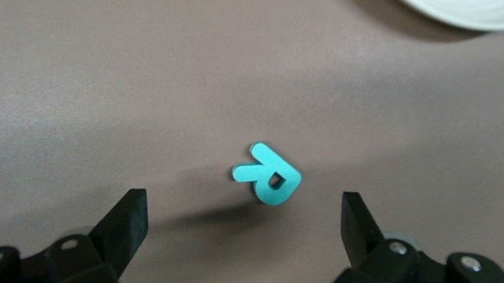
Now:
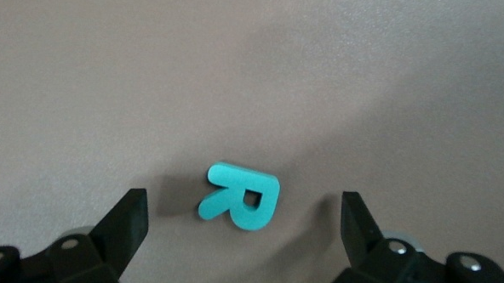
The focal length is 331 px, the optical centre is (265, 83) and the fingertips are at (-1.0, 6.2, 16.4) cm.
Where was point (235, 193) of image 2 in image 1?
[266, 170]
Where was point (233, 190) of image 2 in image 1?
[265, 168]
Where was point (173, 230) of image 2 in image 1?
[208, 180]
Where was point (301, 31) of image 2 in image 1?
[363, 72]
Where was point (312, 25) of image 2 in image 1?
[372, 72]
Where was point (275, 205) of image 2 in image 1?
[292, 192]
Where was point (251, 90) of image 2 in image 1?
[308, 102]
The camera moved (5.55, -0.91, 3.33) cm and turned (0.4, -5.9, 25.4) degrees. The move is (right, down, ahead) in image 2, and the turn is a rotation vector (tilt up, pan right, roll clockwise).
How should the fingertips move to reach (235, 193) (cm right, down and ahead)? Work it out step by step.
In image 1: (266, 170)
Lens distortion: small
With the camera's turn undone = (266, 170) rotated by (-0.4, 5.9, -25.4) degrees = (337, 157)
Parallax in x = 337 − 235 = 102 px
Pixels from centre = 337 − 265 = 72 px
Depth = (focal length × move right − pixels from centre × move ahead) / parallax = (331 × 5.55 − 72 × 3.33) / 102 = (1837.05 − 239.76) / 102 = 1597.29 / 102 = 15.7 cm
Right of the camera = (x − centre x) × depth / focal length = (235 − 265) × 15.7 / 331 = -1.4 cm
Down from the camera = (y − centre y) × depth / focal length = (193 − 83) × 15.7 / 331 = 5.2 cm
Offset = (right, down, depth) − fingertips = (-1.4, 5.2, 15.7) − (-1.0, 6.2, 16.4) = (-0.4, -1.0, -0.7) cm
Would closing now pinch that exact spot? maybe
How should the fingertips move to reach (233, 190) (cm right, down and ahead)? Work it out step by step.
In image 1: (265, 168)
Lens distortion: small
With the camera's turn undone = (265, 168) rotated by (-0.4, 5.9, -25.4) degrees = (336, 156)
Parallax in x = 336 − 233 = 103 px
Pixels from centre = 336 − 265 = 71 px
Depth = (focal length × move right − pixels from centre × move ahead) / parallax = (331 × 5.55 − 71 × 3.33) / 103 = (1837.05 − 236.43) / 103 = 1600.62 / 103 = 15.5 cm
Right of the camera = (x − centre x) × depth / focal length = (233 − 265) × 15.5 / 331 = -1.5 cm
Down from the camera = (y − centre y) × depth / focal length = (190 − 83) × 15.5 / 331 = 5.0 cm
Offset = (right, down, depth) − fingertips = (-1.5, 5.0, 15.5) − (-1.0, 6.2, 16.4) = (-0.5, -1.2, -0.9) cm
Would closing now pinch that exact spot? maybe
